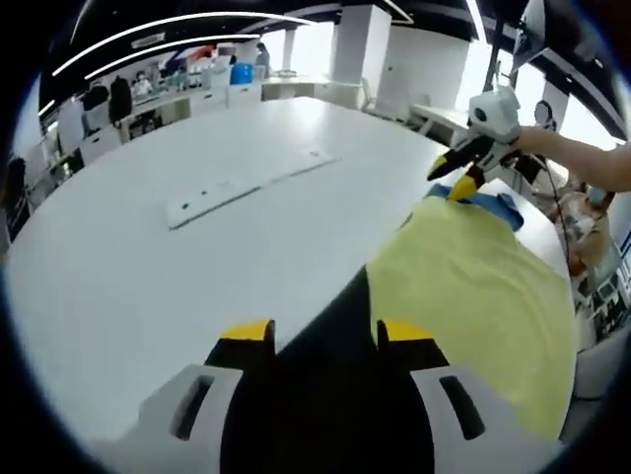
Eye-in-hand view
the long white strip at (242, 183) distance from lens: 0.26 metres
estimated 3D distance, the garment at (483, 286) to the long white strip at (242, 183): 0.32 metres
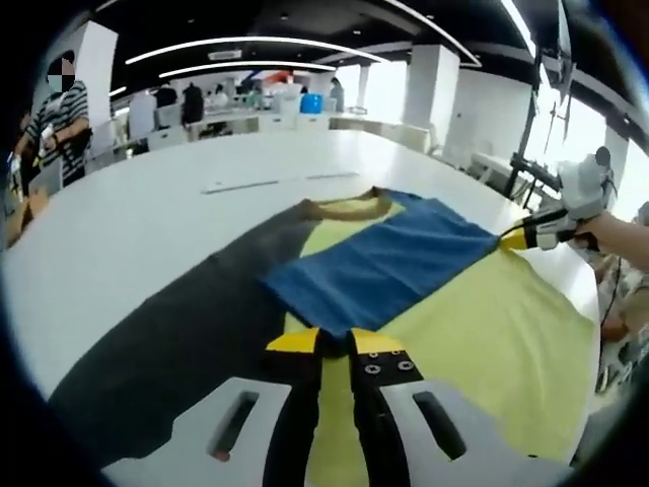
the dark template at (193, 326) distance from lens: 0.12 metres
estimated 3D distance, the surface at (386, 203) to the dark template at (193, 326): 0.28 metres
